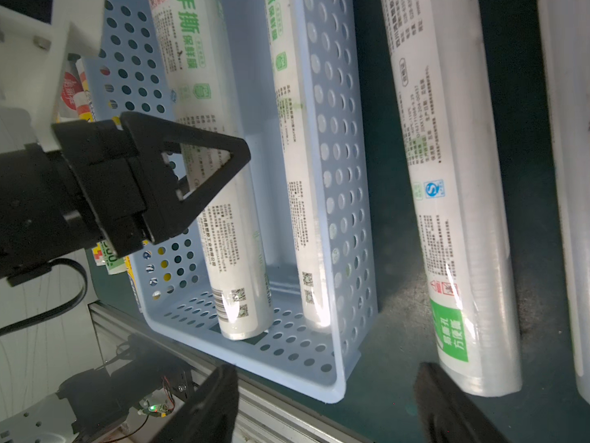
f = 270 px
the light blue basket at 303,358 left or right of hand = left
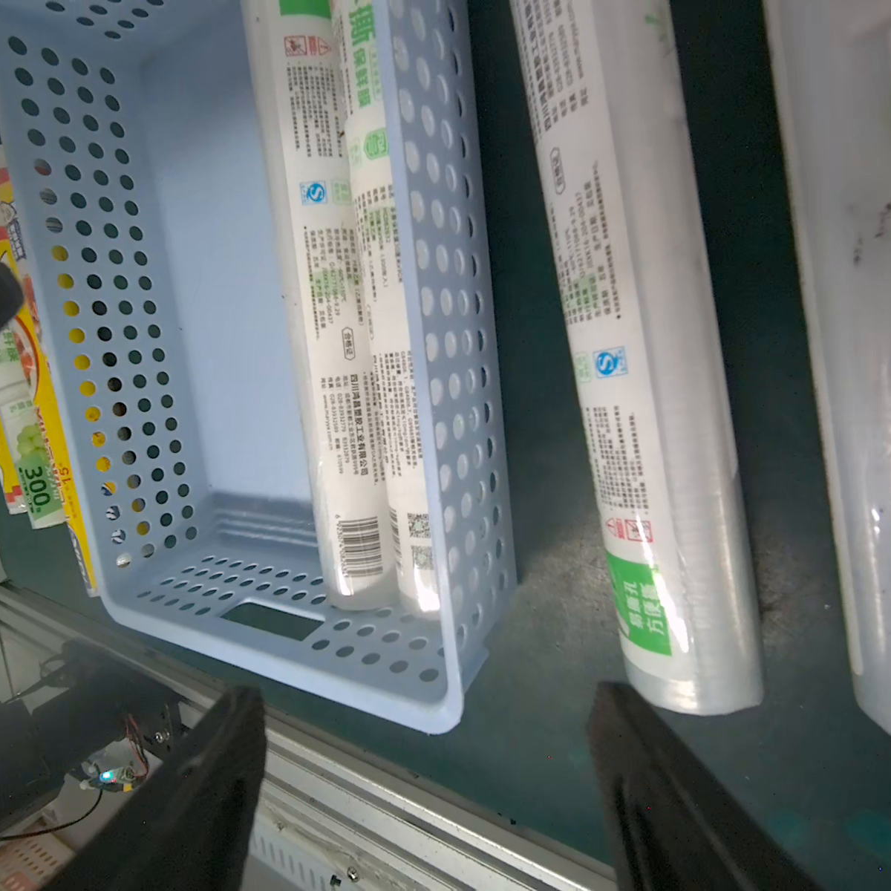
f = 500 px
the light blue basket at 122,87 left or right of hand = left
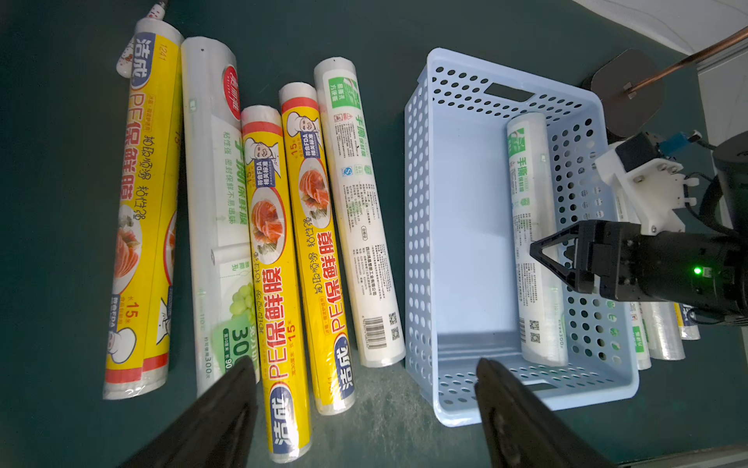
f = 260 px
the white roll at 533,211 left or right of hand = right
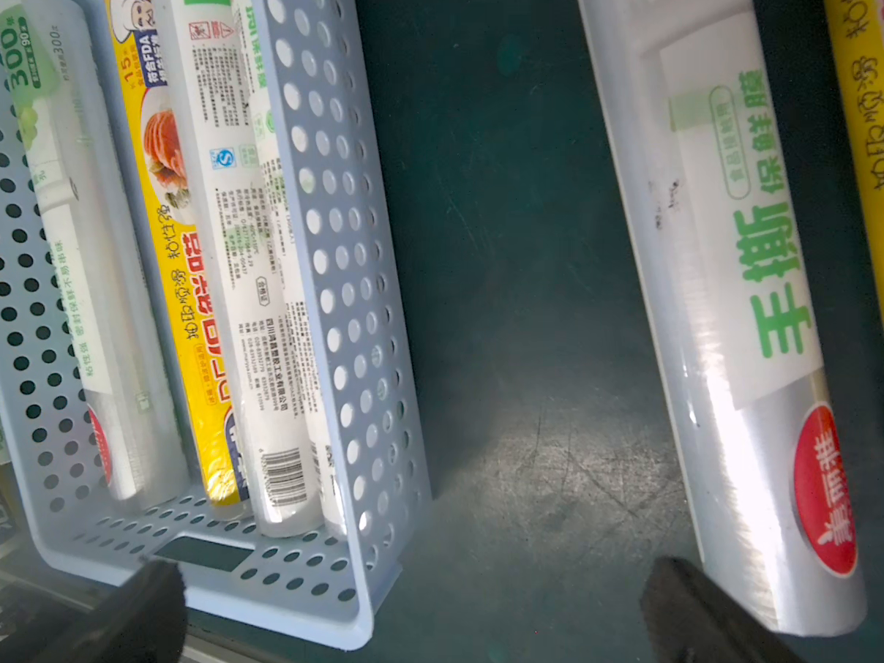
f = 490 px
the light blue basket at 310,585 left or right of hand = left
